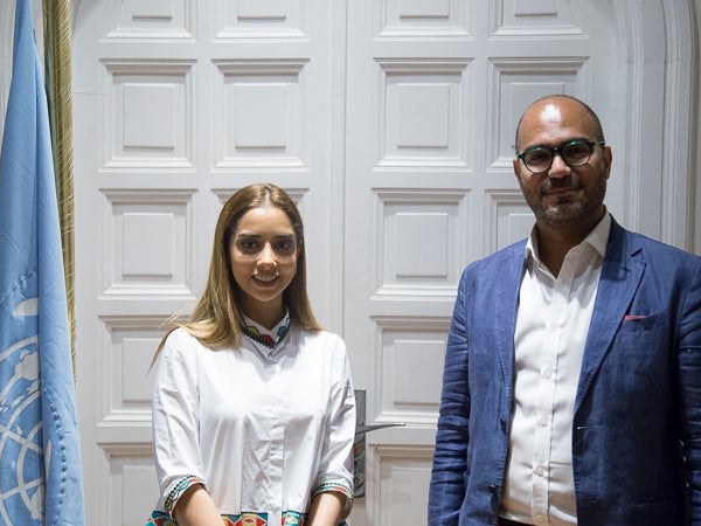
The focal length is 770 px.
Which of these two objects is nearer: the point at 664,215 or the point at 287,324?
the point at 287,324

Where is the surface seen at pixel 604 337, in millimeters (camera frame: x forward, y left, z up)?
(1550, -515, -150)

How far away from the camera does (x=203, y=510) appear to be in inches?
67.2

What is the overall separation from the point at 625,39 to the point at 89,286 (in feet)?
6.08

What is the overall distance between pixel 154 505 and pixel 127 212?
0.95 m

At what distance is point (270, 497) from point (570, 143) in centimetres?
104

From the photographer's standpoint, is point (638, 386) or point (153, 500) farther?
point (153, 500)

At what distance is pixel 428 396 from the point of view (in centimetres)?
245

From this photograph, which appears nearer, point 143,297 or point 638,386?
point 638,386

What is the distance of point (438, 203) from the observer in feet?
8.02

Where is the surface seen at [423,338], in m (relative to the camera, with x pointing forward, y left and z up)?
(2.46, -0.23, -0.24)

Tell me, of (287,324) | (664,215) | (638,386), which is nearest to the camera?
(638,386)

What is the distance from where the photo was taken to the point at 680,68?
2264 mm

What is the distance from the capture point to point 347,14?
95.8 inches

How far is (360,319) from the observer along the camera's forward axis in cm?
246

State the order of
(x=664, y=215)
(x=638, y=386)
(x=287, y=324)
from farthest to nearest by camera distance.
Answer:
(x=664, y=215), (x=287, y=324), (x=638, y=386)

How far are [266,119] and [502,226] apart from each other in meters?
0.82

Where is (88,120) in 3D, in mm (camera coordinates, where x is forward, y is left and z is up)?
(2481, 839, 454)

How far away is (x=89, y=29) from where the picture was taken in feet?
8.10

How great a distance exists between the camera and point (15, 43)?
173 centimetres

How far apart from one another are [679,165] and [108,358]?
1.88 metres

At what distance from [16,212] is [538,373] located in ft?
3.86

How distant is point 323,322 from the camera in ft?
8.08
